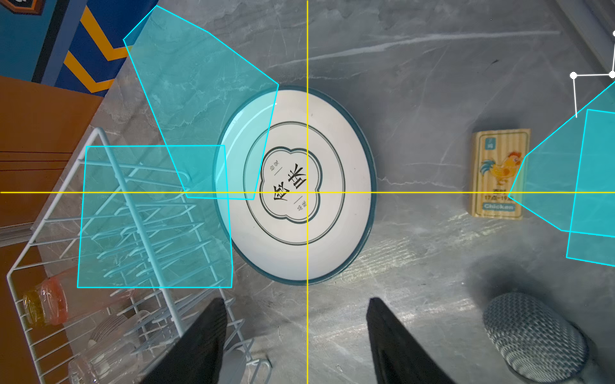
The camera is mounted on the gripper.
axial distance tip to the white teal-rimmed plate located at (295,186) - 131 mm
